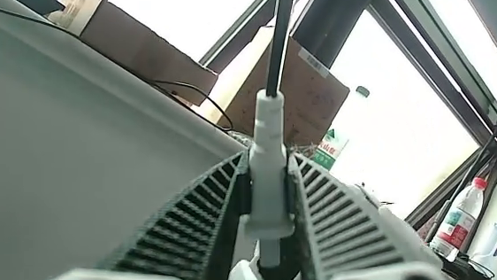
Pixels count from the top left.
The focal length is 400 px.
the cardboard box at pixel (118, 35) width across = 0.046m
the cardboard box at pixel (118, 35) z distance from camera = 0.416m
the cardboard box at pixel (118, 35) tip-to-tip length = 0.139m
